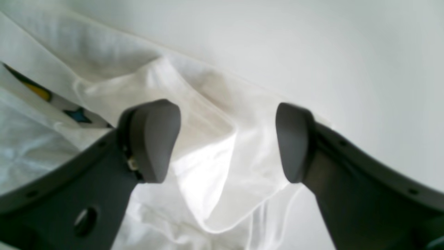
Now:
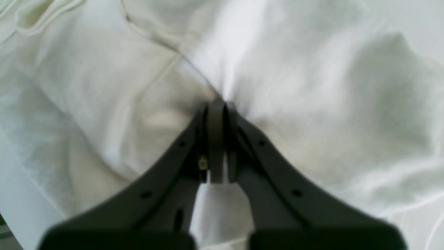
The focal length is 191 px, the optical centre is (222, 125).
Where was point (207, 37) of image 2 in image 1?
[162, 68]
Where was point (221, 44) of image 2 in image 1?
[171, 72]
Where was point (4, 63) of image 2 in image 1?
[11, 94]
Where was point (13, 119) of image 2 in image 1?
[28, 133]
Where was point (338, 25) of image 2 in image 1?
[233, 56]
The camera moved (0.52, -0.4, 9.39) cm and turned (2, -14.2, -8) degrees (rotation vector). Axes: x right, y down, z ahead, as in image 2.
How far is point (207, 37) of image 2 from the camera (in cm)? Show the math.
In image 1: (162, 68)
Lens distortion: small
With the camera's turn undone = (162, 68) rotated by (-2, 14.2, 8) degrees = (219, 73)
Parallax in y = 73 - 37 = 36 px
Pixels from centre = 73 - 125 = -52 px
Depth = (focal length * move down - pixels from centre * move ahead) / parallax = (191 * (-0.4) - (-52) * 9.39) / 36 = (-76.4 - (-488.28)) / 36 = 411.88 / 36 = 11.4 cm
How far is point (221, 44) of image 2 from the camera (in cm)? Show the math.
In image 1: (171, 72)
Lens distortion: small
With the camera's turn undone = (171, 72) rotated by (-2, 14.2, 8) degrees = (227, 77)
Parallax in y = 77 - 44 = 33 px
Pixels from centre = 77 - 125 = -48 px
Depth = (focal length * move down - pixels from centre * move ahead) / parallax = (191 * (-0.4) - (-48) * 9.39) / 33 = (-76.4 - (-450.72)) / 33 = 374.32 / 33 = 11.3 cm
